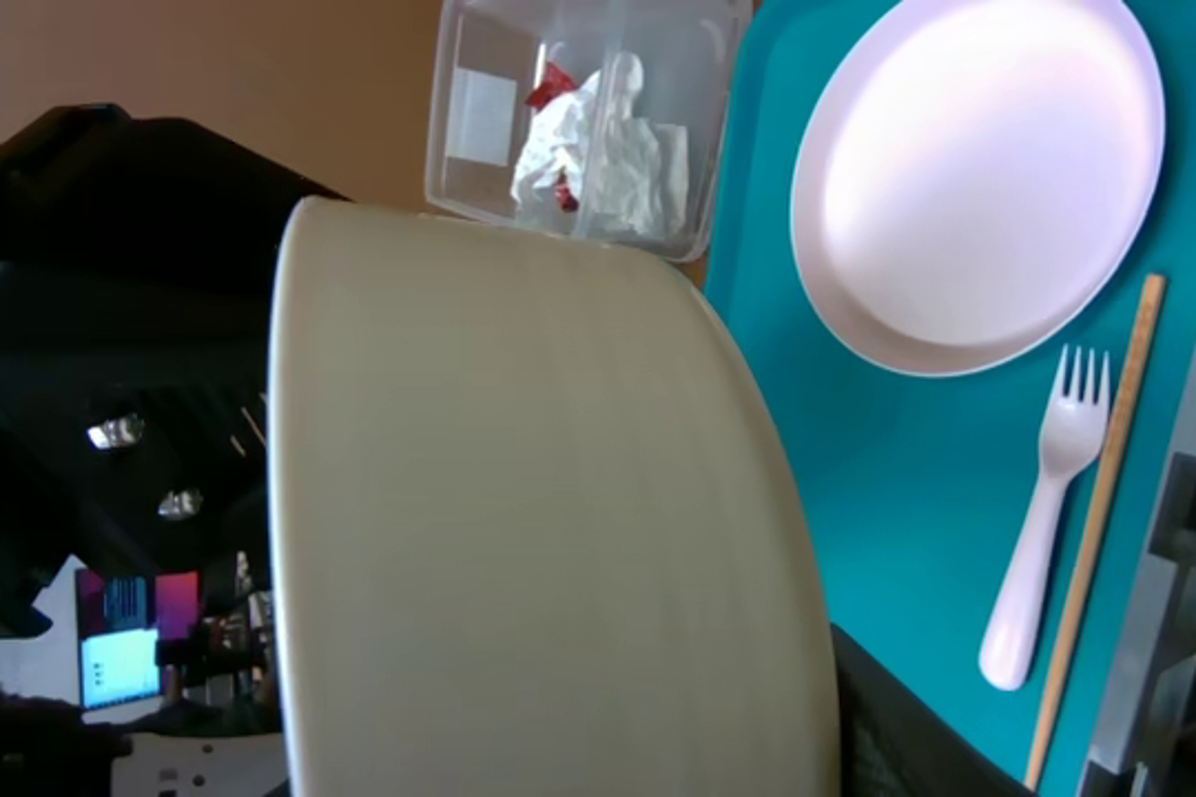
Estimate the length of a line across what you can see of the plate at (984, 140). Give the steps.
True span ≈ 17.8 cm
Opposite edges: (794, 188), (1152, 188)
Span in pixels = 1152 - 794 = 358 px
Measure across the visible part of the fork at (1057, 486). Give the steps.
True span ≈ 15.5 cm
Opposite edges: (1002, 686), (1094, 353)
Span in pixels = √((1094 - 1002)² + (686 - 353)²) = 345 px
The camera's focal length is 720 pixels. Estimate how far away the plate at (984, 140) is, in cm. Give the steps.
Depth = focal length × true span / span in pixels = 720 × 17.8 / 358 = 35.8 cm
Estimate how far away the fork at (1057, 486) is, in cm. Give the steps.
Depth = focal length × true span / span in pixels = 720 × 15.5 / 345 = 32.3 cm
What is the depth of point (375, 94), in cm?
79.8
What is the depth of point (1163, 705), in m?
0.219
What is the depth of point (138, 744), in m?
0.349
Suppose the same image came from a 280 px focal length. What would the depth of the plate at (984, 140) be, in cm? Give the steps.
Depth = focal length × true span / span in pixels = 280 × 17.8 / 358 = 13.9 cm
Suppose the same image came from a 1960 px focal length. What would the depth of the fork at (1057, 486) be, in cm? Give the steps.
Depth = focal length × true span / span in pixels = 1960 × 15.5 / 345 = 88.1 cm
